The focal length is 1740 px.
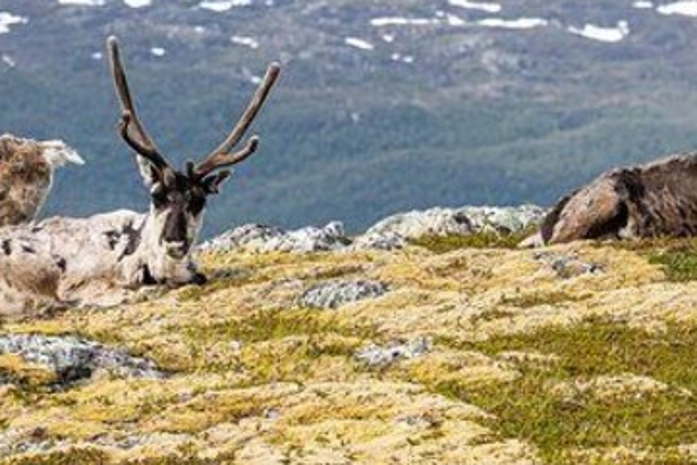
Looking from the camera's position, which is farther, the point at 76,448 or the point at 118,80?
the point at 118,80

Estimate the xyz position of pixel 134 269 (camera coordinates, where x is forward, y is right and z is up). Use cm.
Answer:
(3962, -485, -83)

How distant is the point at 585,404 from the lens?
81.5 feet

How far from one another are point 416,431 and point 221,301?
1423 centimetres

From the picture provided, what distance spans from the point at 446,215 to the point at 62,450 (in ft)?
95.1

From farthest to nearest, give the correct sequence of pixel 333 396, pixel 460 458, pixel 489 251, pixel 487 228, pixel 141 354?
pixel 487 228, pixel 489 251, pixel 141 354, pixel 333 396, pixel 460 458

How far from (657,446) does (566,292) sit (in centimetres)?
1360

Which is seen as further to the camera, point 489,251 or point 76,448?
point 489,251

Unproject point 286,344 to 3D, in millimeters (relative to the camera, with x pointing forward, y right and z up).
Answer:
(31008, -1095, -1993)

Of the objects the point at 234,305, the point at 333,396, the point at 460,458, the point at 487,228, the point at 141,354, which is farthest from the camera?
the point at 487,228

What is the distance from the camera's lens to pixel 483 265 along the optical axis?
40254 mm

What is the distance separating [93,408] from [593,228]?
19.9 meters

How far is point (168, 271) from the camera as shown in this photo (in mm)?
39271

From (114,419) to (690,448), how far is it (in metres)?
8.67

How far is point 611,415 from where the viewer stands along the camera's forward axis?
945 inches

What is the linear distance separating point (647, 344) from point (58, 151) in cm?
2226

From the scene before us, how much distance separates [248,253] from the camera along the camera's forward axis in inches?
1843

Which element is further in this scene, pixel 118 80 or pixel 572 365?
pixel 118 80

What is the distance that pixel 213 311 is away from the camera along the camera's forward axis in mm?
36034

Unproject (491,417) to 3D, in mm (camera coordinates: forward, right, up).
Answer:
(24112, 1987, -2577)

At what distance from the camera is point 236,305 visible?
36.4 m

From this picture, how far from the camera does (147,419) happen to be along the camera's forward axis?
25.4 m

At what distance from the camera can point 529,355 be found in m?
28.8
